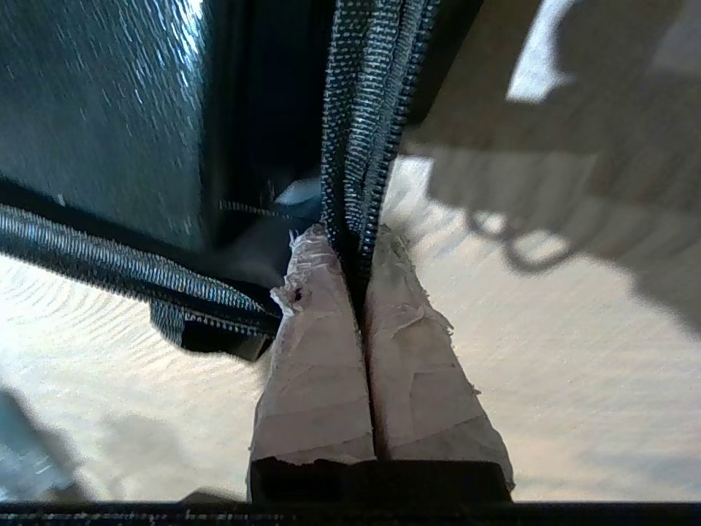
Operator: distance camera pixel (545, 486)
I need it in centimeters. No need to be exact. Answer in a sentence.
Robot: The range from the camera to pixel (545, 486) is 37 centimeters.
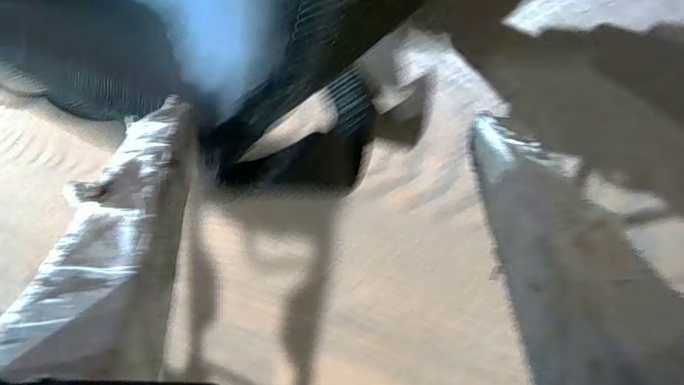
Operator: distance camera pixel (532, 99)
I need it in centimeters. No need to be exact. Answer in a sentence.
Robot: The range from the camera to pixel (532, 99) is 23 centimeters.
